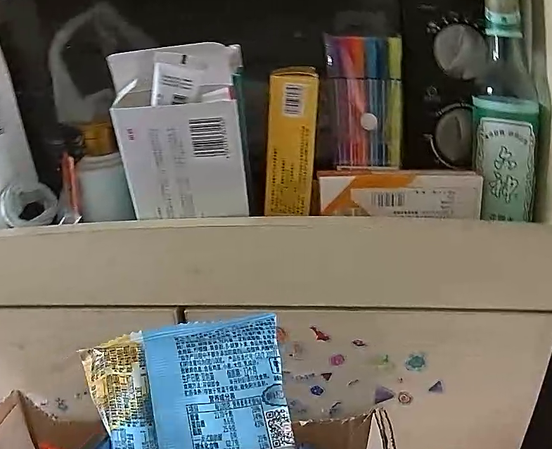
<question>quick q: the spot at pixel (528, 84) under 43cm from the cam?
(1) Yes
(2) No</question>
<answer>1</answer>
<question>Is distance camera to the spot at pixel (318, 430) smaller than 17cm?
(1) No
(2) Yes</question>
<answer>1</answer>
<question>Please determine how far apart the spot at pixel (27, 320) and the spot at pixel (318, 430) are.
(1) 22.9cm
(2) 45.8cm</question>
<answer>1</answer>
